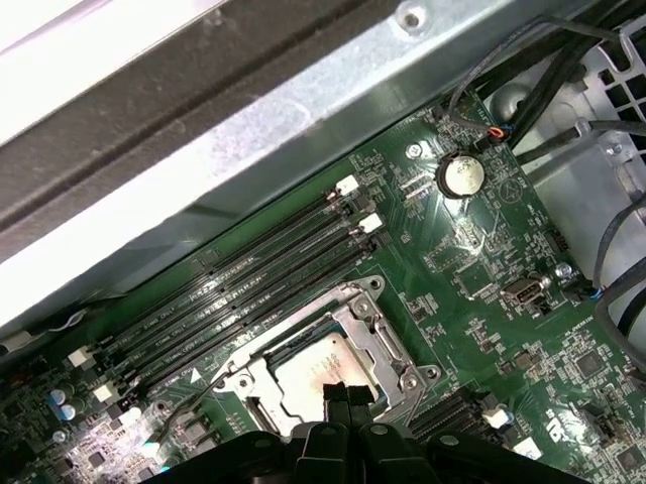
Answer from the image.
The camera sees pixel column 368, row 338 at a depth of 19.8 cm.
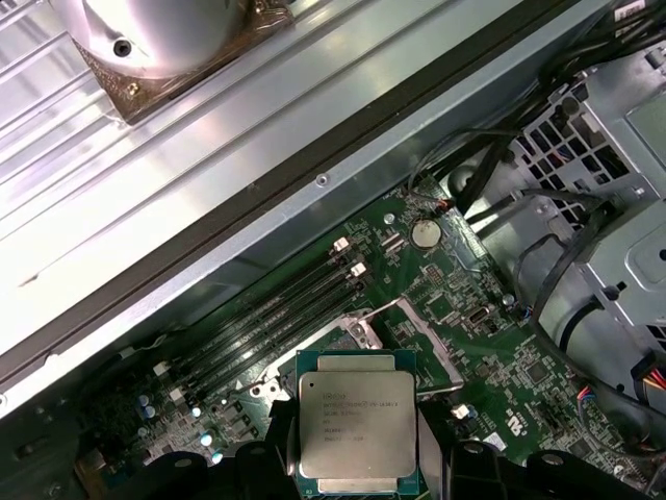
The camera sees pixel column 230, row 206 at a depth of 15.0 cm.
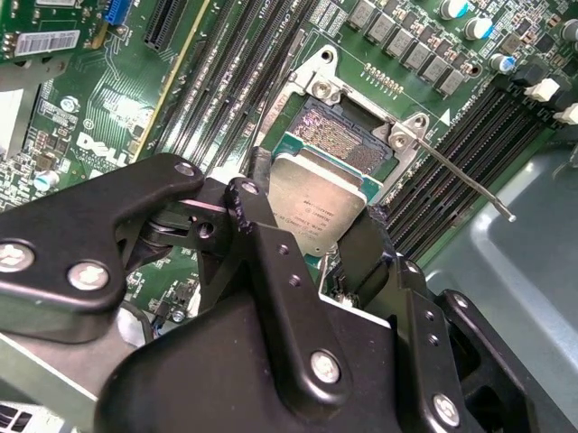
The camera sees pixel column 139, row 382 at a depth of 5.3 cm.
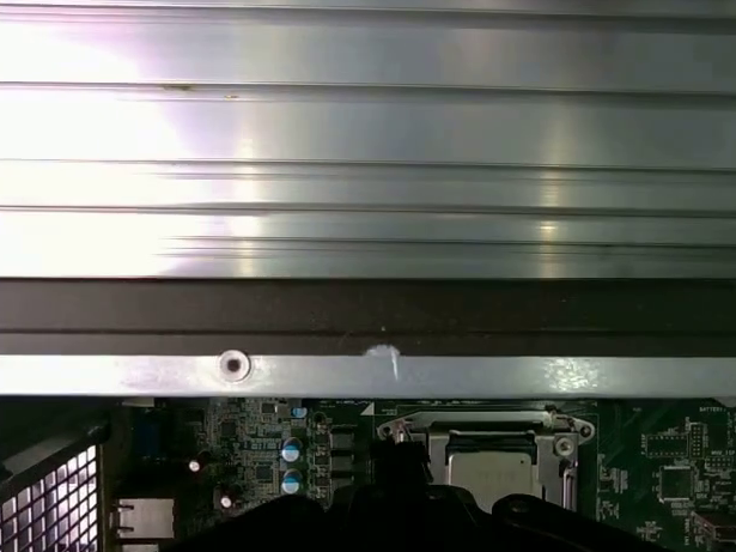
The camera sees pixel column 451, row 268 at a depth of 24.3 cm.
